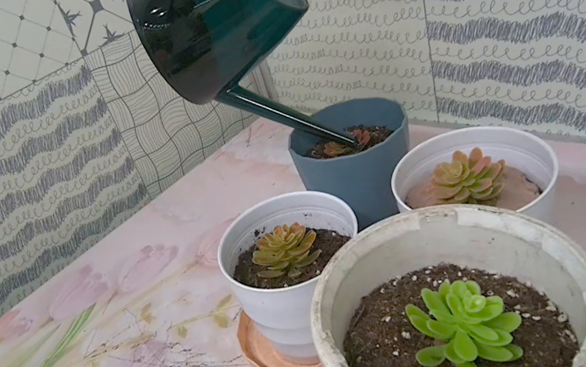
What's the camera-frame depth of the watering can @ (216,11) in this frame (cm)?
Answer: Approx. 45.6 centimetres
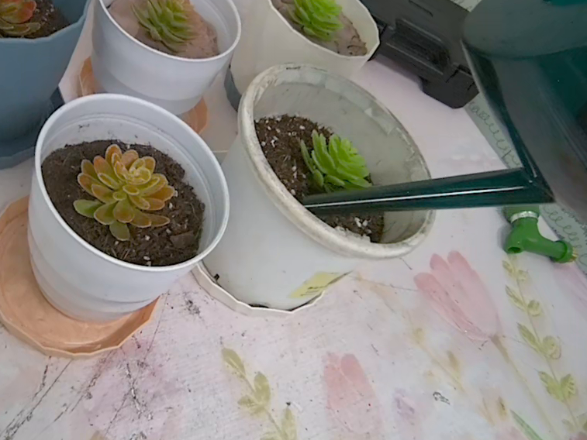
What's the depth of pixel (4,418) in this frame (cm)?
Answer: Approx. 31.5 centimetres
